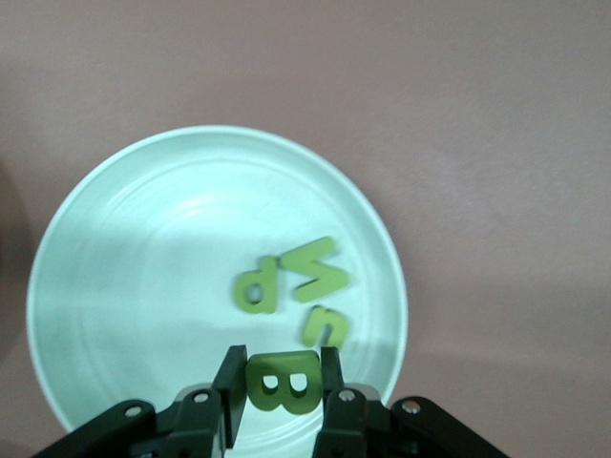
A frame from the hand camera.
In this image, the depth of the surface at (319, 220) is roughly 20.4 cm.
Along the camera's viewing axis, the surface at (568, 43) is 21.0 cm out.
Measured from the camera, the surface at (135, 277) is 21.0 cm away.
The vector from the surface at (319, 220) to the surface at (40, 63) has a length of 19.0 cm.
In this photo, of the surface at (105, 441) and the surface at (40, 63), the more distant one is the surface at (40, 63).
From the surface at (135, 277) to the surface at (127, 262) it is 0.9 cm.
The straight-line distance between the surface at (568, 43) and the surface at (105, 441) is 28.4 cm.
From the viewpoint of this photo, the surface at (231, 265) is 21.0 cm away.
